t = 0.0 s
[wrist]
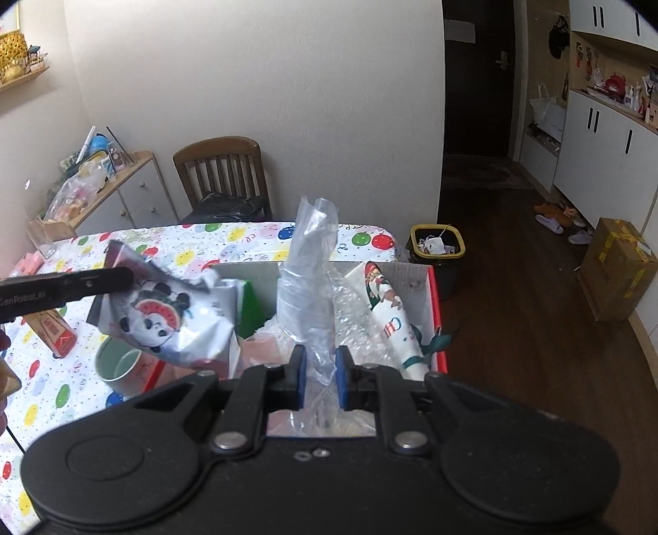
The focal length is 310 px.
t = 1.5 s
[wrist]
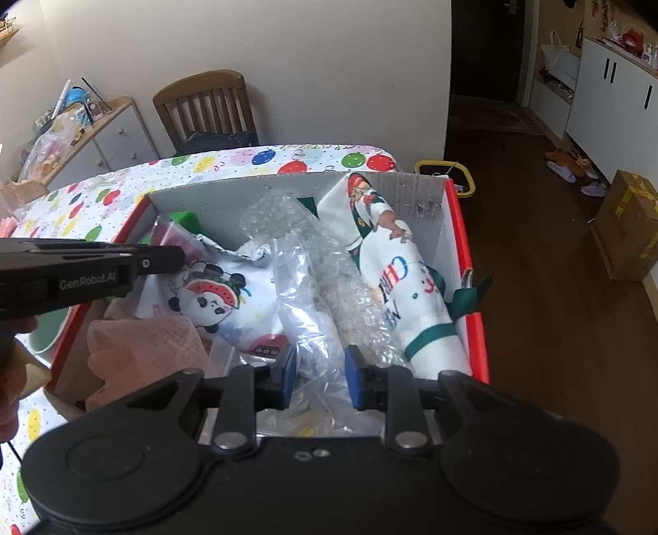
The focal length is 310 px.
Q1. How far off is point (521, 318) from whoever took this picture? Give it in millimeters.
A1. Approx. 984 millimeters

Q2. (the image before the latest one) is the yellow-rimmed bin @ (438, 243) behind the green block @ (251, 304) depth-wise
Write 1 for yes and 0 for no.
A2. 1

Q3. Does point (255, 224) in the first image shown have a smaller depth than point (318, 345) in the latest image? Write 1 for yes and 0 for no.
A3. 0

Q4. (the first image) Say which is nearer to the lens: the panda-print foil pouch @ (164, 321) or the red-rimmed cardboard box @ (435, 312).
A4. The panda-print foil pouch

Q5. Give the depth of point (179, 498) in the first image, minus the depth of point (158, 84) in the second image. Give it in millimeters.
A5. -889 millimeters

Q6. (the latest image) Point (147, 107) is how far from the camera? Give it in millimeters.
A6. Approx. 1006 millimeters

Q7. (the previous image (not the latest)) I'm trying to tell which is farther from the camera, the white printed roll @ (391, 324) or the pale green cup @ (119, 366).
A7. The pale green cup

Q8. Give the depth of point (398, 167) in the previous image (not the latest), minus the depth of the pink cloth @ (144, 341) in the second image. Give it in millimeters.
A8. 1014 millimeters

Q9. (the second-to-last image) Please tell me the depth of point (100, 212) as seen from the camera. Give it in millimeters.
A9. Approx. 903 millimeters

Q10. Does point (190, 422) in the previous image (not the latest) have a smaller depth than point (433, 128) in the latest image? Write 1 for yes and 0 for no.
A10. 1

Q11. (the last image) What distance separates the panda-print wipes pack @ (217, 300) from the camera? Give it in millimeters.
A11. Approx. 201 millimeters

